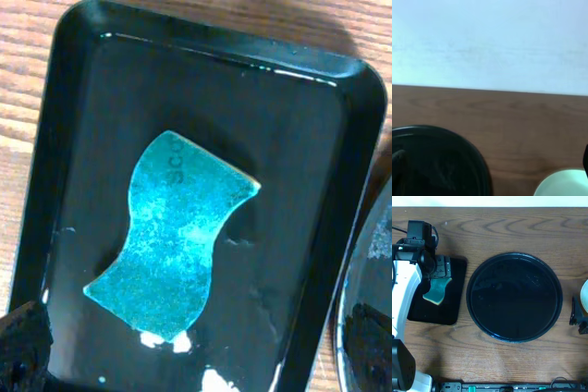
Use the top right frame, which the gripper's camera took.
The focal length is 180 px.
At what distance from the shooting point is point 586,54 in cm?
55.2

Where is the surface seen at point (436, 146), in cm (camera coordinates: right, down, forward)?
(-12.4, 11.3, 41.4)

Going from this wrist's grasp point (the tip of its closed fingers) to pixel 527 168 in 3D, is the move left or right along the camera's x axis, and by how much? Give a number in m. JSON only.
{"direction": "right", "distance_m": 0.078}

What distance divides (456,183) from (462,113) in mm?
225

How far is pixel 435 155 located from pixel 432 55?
0.344 meters

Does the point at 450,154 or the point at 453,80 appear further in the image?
the point at 453,80

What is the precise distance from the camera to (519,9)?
1.633ft

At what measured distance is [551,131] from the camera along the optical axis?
1.527 ft

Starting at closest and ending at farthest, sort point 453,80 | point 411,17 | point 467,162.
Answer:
point 467,162 < point 411,17 < point 453,80

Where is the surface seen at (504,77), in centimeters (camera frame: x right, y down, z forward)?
(5.2, -7.1, 61.6)

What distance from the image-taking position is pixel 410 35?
0.563 meters

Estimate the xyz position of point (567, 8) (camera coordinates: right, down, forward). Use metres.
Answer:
(0.217, -0.251, 0.488)

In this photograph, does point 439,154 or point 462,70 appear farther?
point 462,70

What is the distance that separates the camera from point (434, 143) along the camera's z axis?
1.371 feet

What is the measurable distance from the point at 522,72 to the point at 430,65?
31.9cm

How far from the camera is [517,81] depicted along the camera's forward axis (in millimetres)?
622

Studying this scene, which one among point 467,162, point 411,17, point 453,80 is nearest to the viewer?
point 467,162

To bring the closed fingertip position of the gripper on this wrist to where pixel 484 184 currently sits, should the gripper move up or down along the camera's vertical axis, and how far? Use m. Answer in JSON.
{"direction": "down", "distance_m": 0.125}

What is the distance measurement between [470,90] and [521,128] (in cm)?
25.2

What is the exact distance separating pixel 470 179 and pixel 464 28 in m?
0.420

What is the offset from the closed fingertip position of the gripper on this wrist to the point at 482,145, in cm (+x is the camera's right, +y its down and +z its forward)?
(-1.8, 7.9, 32.7)

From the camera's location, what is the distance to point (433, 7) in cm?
51.4

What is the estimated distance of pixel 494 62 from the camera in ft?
1.929

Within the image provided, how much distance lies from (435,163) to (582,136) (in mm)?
362

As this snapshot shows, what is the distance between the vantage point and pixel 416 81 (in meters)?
0.651

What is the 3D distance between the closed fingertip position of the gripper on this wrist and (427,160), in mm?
330

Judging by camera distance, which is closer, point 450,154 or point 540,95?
point 450,154
